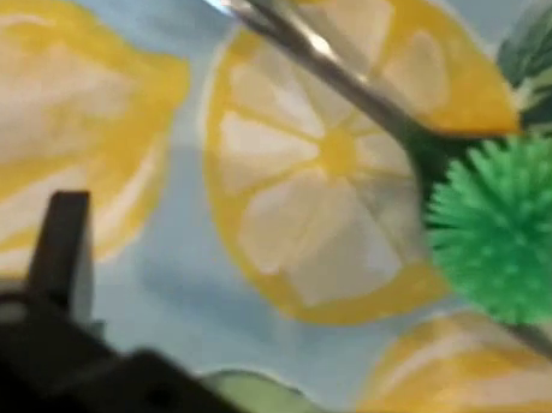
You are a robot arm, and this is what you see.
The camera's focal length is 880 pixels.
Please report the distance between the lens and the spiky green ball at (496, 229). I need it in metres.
~0.194 metres
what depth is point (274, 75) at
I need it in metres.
~0.197 metres
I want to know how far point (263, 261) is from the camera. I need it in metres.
~0.207 metres
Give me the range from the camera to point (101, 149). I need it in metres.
~0.197 metres
